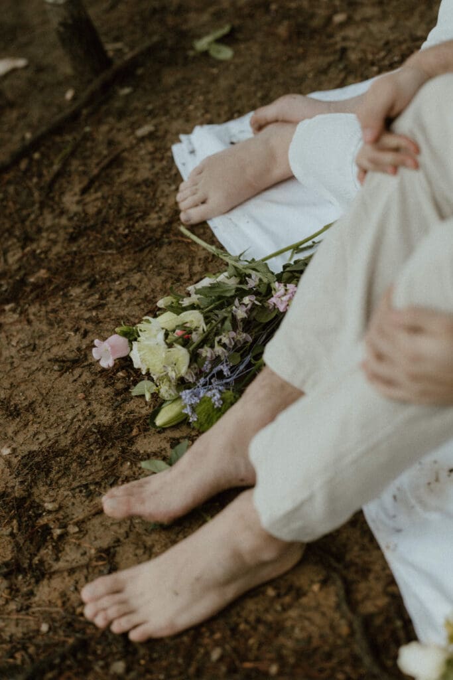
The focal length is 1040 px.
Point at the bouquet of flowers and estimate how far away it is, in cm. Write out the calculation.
Position in the image: (208, 337)
Endpoints: (133, 394), (329, 224)
Span in the image = sqrt((329 - 133)^2 + (394 - 224)^2) = 259 px
Physical span: about 30.0 cm
Depth = focal length * physical span / span in the image = 1040 * 30.0 / 259 = 120.5 cm
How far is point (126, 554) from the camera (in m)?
1.105
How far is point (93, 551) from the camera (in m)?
1.113
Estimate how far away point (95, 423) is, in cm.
122.6
